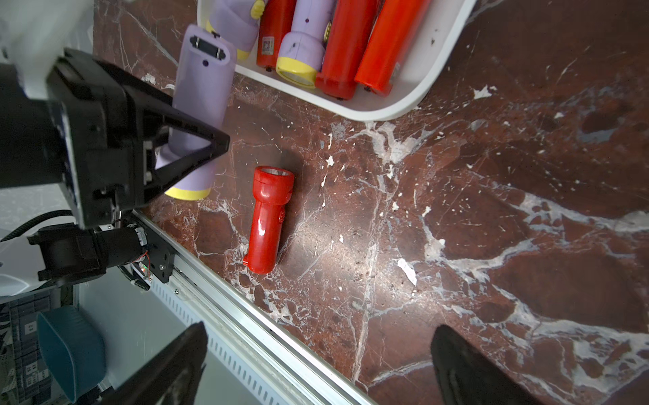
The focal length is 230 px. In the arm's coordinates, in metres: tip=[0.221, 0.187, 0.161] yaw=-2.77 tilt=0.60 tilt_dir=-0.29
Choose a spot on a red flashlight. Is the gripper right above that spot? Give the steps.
Red flashlight: at (273, 180)
Going straight down, the gripper lands at: (391, 241)
Error right in the picture ≈ -0.116 m
Error up in the picture ≈ 0.056 m
Picture right, in the arm's axes = (cos(yaw), sin(yaw)) = (cos(-2.77), sin(-2.77)) = (-0.932, -0.363)
Picture up, in the arm's axes = (-sin(yaw), cos(yaw)) = (0.363, -0.932)
Move = error right * picture right + error up * picture up = -0.116 * (-0.932, -0.363) + 0.056 * (0.363, -0.932) = (0.128, -0.010) m
Goal = tip + move = (0.221, 0.187) + (0.128, -0.010) = (0.349, 0.177) m
Distance to move = sqrt(0.128^2 + (-0.010)^2) = 0.128 m
Lined up (within 0.02 m)? 0.128 >= 0.02, so no
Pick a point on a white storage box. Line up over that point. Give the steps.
White storage box: at (431, 43)
Going straight down, the gripper lands at: (391, 241)
Error right in the picture ≈ 0.028 m
Error up in the picture ≈ 0.167 m
Picture right, in the arm's axes = (cos(yaw), sin(yaw)) = (cos(-2.77), sin(-2.77)) = (-0.932, -0.363)
Picture up, in the arm's axes = (-sin(yaw), cos(yaw)) = (0.363, -0.932)
Move = error right * picture right + error up * picture up = 0.028 * (-0.932, -0.363) + 0.167 * (0.363, -0.932) = (0.035, -0.166) m
Goal = tip + move = (0.221, 0.187) + (0.035, -0.166) = (0.256, 0.021) m
Distance to move = sqrt(0.035^2 + (-0.166)^2) = 0.170 m
Already lined up (within 0.02 m)? 0.170 >= 0.02, so no
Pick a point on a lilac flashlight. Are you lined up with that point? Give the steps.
Lilac flashlight: at (298, 66)
Going straight down, the gripper lands at: (391, 241)
Error right in the picture ≈ -0.079 m
Error up in the picture ≈ 0.154 m
Picture right, in the arm's axes = (cos(yaw), sin(yaw)) = (cos(-2.77), sin(-2.77)) = (-0.932, -0.363)
Picture up, in the arm's axes = (-sin(yaw), cos(yaw)) = (0.363, -0.932)
Move = error right * picture right + error up * picture up = -0.079 * (-0.932, -0.363) + 0.154 * (0.363, -0.932) = (0.130, -0.115) m
Goal = tip + move = (0.221, 0.187) + (0.130, -0.115) = (0.351, 0.072) m
Distance to move = sqrt(0.130^2 + (-0.115)^2) = 0.174 m
Lined up (within 0.02 m)? 0.174 >= 0.02, so no
